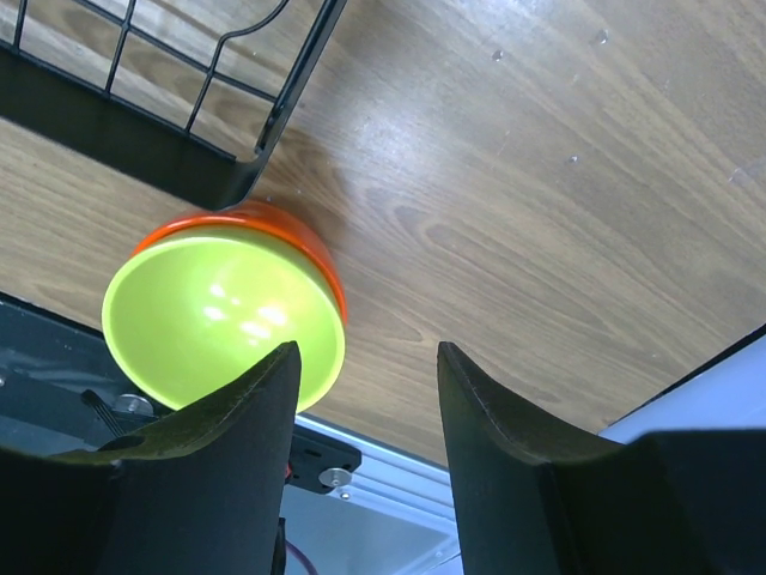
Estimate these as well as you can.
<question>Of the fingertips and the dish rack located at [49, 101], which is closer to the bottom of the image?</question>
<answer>the fingertips</answer>
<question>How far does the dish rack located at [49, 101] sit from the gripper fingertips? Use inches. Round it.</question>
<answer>~6 in</answer>
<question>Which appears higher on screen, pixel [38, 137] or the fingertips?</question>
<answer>pixel [38, 137]</answer>
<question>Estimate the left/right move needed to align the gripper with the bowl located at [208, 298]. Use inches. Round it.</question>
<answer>4 in to the left</answer>
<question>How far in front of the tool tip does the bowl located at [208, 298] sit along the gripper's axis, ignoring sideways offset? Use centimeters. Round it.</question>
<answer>~8 cm</answer>
